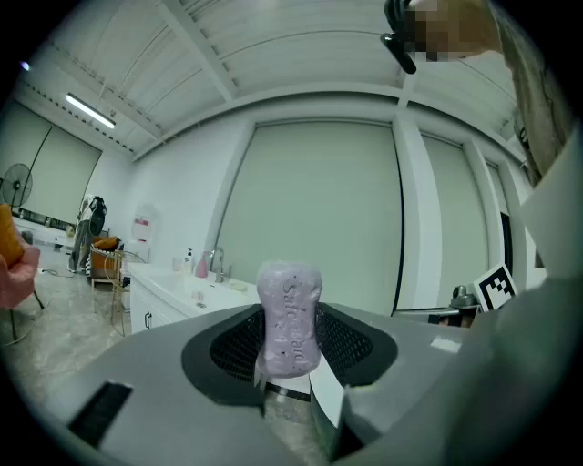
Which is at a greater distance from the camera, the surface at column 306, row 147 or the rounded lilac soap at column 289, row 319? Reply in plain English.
I'd go with the surface at column 306, row 147.
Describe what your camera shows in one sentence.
A gripper holds a pale purple bar of soap in a bright white room with a sink, large covered windows and some chairs off to the left.
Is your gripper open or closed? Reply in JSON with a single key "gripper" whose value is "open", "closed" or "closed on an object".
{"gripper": "closed on an object"}
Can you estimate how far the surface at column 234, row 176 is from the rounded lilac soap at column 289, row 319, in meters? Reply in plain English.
It's about 1.509 metres.
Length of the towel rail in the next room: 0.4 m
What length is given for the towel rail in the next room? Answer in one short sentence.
The towel rail in the next room is given as 0.4 m long.
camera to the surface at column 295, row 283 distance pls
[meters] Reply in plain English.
About 0.095 metres.
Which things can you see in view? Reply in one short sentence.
I can see a bar of soap, a sink with a faucet, some bottles, a fan, chairs, windows with blinds and a black-and-white marker.
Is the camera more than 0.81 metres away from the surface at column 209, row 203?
yes
